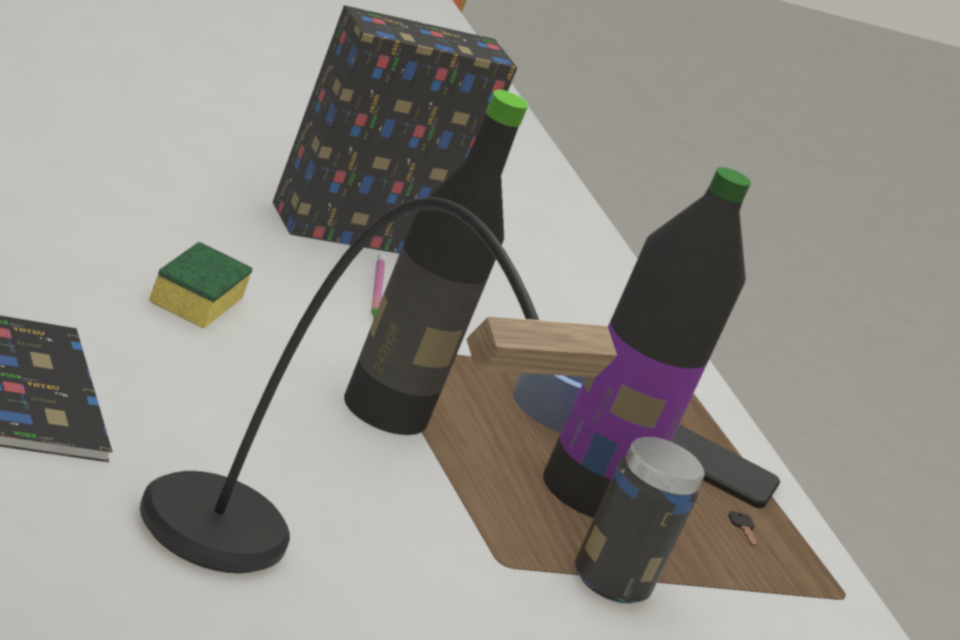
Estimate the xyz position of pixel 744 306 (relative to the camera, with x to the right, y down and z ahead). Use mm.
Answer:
(562, -29, 4983)

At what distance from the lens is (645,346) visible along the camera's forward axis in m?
1.902

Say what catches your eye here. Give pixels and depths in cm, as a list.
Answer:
- pen (378,283): 220.0 cm
- jar (639,520): 182.1 cm

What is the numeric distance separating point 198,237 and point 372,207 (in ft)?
0.603

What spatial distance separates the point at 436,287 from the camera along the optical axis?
1909 millimetres

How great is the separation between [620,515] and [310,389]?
1.028ft

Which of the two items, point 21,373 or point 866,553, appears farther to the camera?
point 866,553

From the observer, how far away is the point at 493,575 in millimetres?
1830

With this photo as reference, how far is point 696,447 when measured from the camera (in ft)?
7.013

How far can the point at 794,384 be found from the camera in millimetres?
4717

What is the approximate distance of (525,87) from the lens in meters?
5.703

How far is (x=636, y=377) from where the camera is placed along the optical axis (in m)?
1.912

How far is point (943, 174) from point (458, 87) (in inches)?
169.08

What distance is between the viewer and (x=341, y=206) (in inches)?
88.39

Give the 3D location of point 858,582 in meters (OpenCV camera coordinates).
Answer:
(0.329, 0.228, 2.042)

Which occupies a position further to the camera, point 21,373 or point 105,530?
point 21,373

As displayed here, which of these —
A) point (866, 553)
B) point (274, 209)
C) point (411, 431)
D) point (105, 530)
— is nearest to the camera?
point (105, 530)

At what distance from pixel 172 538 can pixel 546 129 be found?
3876 mm
